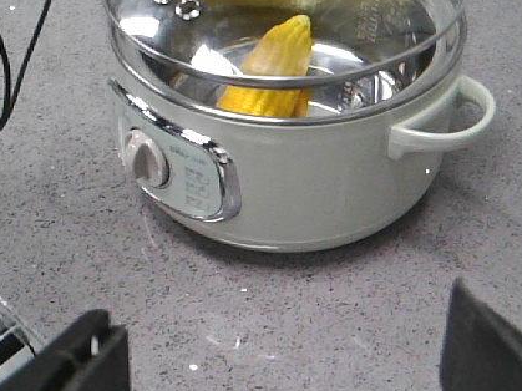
From the camera's view, relative to the corn at (280,52), the knob at (145,163) is on the left.
Vertical direction of the corn at (280,52) from the knob at (145,163) in the frame: up
